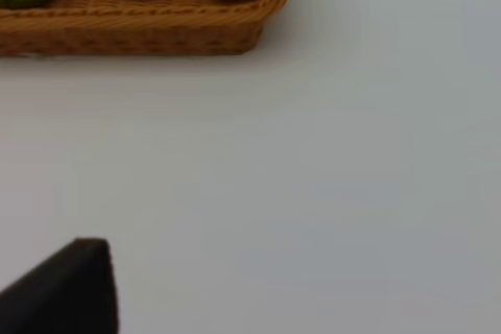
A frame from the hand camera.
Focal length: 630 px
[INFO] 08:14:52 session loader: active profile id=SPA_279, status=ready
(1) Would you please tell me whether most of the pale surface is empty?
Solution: Yes, most of it is empty.
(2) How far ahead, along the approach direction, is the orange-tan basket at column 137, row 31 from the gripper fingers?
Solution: Around 39.5cm forward.
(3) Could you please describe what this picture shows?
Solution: It shows a mostly bare, pale surface with part of a brown woven basket at the top and a dark, blurry gripper part at the lower left.
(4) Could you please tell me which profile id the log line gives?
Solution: SPA_279
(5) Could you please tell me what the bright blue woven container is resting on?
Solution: The woven container is brown, not blue, and rests on a pale surface.
